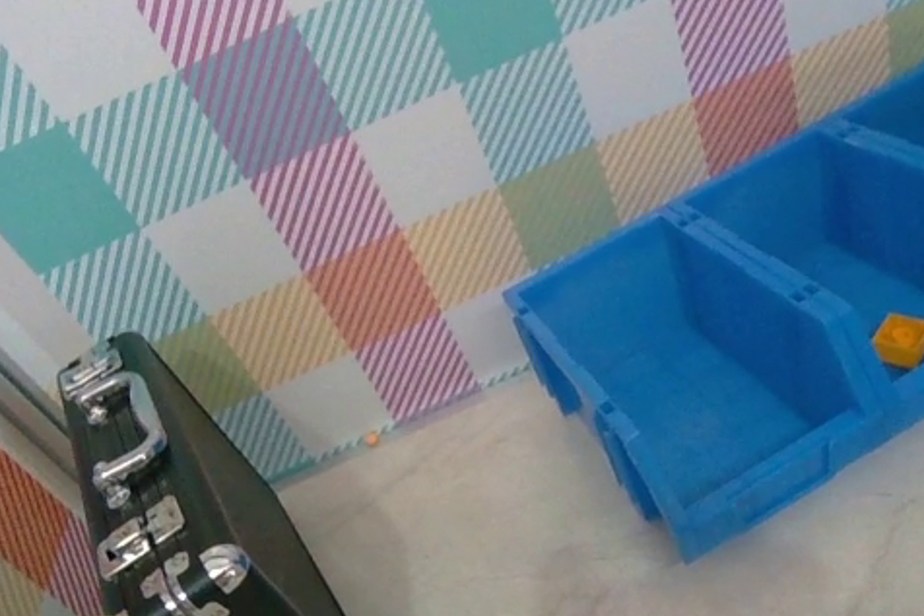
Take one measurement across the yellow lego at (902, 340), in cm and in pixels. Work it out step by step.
Real size ≈ 3.7 cm
Opposite edges: (897, 367), (908, 317)
Size in the image = √((908 − 897)² + (367 − 317)²) = 51 px
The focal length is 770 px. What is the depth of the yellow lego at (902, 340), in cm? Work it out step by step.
Depth = focal length × real size / size in the image = 770 × 3.7 / 51 = 55.9 cm
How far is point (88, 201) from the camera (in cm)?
55.4
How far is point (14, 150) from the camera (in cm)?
52.3
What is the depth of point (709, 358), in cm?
62.6
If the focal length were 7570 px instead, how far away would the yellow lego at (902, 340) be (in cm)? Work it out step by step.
Depth = focal length × real size / size in the image = 7570 × 3.7 / 51 = 549.2 cm
